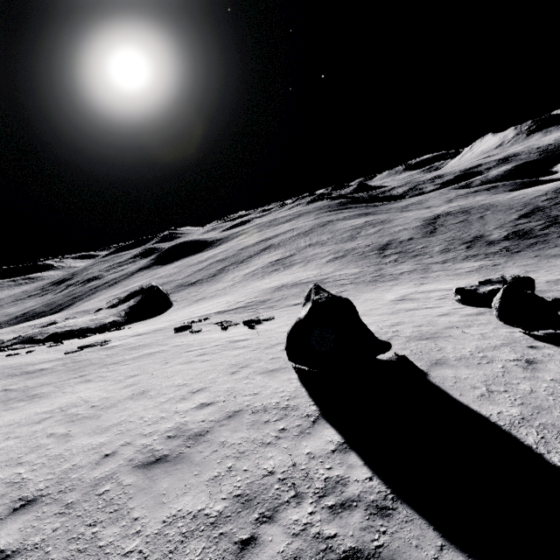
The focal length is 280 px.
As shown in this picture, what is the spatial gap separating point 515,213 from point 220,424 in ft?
172

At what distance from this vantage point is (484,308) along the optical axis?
14.1m

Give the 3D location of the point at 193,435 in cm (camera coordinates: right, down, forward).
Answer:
(-199, 359, 647)

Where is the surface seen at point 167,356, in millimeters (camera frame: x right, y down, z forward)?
(-5258, 3580, 13094)

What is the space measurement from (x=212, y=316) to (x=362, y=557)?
2293 cm

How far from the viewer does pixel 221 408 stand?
24.2ft

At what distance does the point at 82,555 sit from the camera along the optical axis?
417cm

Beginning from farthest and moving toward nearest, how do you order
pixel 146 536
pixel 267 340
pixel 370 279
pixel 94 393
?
pixel 370 279
pixel 267 340
pixel 94 393
pixel 146 536

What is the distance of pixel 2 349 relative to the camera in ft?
88.7

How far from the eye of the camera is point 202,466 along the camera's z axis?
5.48 meters

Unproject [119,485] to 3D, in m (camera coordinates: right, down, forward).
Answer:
(-3.08, 3.94, 5.37)

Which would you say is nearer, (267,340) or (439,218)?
(267,340)

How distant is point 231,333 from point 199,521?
11857mm

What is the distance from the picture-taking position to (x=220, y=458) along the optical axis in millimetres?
5625

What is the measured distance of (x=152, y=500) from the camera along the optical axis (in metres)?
4.90

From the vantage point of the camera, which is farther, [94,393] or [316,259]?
[316,259]

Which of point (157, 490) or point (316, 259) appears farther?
point (316, 259)

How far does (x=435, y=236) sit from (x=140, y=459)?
149 feet

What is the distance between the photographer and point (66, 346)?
862 inches

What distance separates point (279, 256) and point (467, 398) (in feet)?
190

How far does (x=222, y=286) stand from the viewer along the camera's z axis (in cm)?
5484

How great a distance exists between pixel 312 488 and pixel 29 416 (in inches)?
382

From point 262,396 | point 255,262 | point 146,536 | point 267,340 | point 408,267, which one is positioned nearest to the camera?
point 146,536
